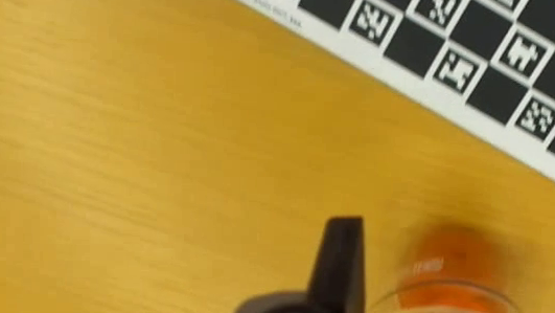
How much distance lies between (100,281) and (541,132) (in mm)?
224

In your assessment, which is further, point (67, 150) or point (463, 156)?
point (67, 150)

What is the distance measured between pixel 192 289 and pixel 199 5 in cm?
13.8

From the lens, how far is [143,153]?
36.7cm

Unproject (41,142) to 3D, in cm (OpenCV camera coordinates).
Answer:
(-10.5, -0.6, 37.8)

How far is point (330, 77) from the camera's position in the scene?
13.06 inches

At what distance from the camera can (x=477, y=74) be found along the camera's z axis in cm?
30.7

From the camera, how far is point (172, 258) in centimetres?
38.3

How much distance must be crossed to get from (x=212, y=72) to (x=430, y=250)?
0.124 m

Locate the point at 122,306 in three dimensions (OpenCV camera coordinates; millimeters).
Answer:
(-73, 73, 400)

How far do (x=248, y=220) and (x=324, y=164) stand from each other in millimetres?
47

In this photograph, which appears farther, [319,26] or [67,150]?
[67,150]

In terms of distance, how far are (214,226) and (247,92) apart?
0.068m

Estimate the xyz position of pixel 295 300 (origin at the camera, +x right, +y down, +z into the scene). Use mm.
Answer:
(3, 23, 123)

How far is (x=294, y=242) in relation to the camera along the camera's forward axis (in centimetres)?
36.4

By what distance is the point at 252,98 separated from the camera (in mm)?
344

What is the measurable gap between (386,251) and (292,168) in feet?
0.191

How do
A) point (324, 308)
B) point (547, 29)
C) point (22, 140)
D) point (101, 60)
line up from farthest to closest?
point (22, 140), point (101, 60), point (547, 29), point (324, 308)

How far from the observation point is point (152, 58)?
349 mm

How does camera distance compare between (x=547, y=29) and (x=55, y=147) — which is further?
(x=55, y=147)

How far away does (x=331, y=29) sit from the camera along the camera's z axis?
31.7 cm

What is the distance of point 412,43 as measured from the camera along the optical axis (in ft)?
1.016

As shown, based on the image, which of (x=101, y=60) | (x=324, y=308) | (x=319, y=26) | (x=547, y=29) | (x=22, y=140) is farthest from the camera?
(x=22, y=140)
